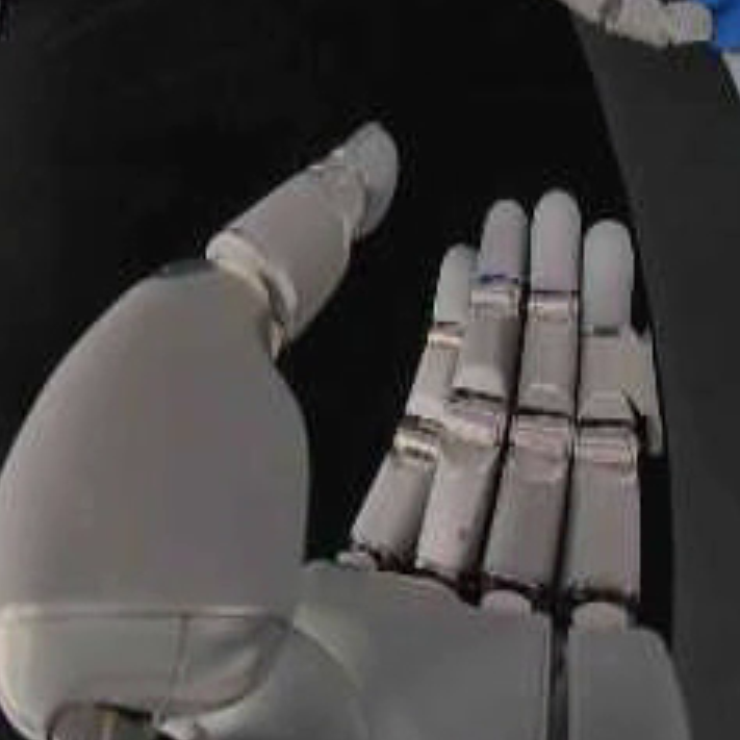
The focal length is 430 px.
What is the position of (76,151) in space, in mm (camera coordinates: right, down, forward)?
(-612, -361, 704)

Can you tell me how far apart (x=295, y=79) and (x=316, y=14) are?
14.9 cm

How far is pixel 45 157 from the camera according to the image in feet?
2.323

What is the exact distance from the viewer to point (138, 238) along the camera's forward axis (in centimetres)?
64.8

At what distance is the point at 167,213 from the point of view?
65.3 centimetres

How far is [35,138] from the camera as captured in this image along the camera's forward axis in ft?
2.377

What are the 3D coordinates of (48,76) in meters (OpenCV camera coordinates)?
(-0.810, -0.589, 0.770)

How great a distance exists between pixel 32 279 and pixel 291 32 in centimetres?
64.4

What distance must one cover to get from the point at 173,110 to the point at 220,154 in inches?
6.36

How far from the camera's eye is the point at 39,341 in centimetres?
61.8

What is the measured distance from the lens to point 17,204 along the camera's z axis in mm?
685

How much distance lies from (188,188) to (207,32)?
13.14 inches

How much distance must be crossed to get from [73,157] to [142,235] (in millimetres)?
286

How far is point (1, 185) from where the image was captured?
702 millimetres

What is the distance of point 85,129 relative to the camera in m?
0.715

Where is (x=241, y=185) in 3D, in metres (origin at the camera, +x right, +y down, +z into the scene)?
(-0.208, -0.242, 0.649)

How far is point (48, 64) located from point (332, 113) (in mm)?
836

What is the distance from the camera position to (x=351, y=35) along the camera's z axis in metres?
0.693
